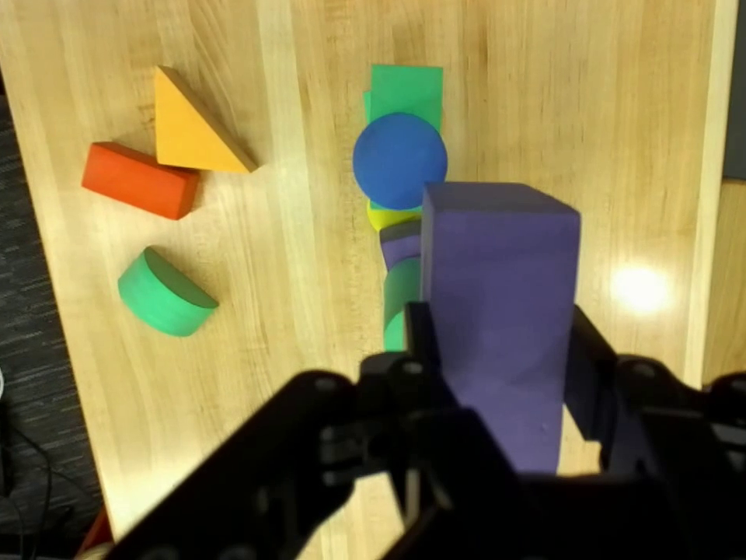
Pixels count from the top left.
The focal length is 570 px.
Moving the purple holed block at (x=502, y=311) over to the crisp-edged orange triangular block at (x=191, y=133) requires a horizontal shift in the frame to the left.
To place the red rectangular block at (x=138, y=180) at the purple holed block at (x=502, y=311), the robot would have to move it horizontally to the right in the image.
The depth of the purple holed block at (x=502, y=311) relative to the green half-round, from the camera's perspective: closer.
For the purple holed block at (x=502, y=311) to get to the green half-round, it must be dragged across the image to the left.
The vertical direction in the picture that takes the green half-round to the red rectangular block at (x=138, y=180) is up.
